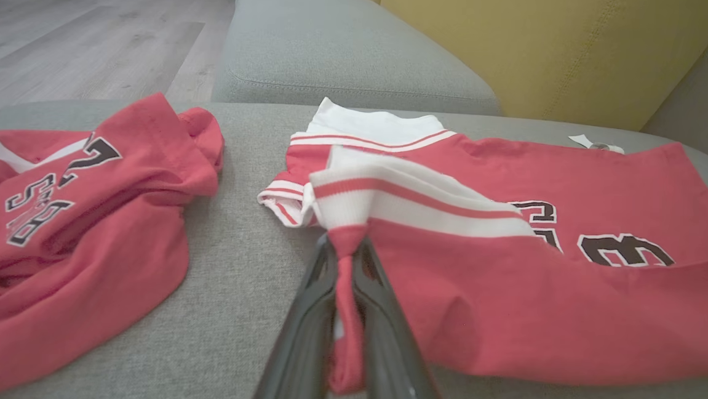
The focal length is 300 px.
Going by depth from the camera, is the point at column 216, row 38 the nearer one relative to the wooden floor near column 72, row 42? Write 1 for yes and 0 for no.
0
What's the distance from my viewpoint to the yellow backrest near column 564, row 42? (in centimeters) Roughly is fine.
Close to 55 centimeters.
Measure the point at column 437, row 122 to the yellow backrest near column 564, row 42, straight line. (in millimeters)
Around 421 millimeters.
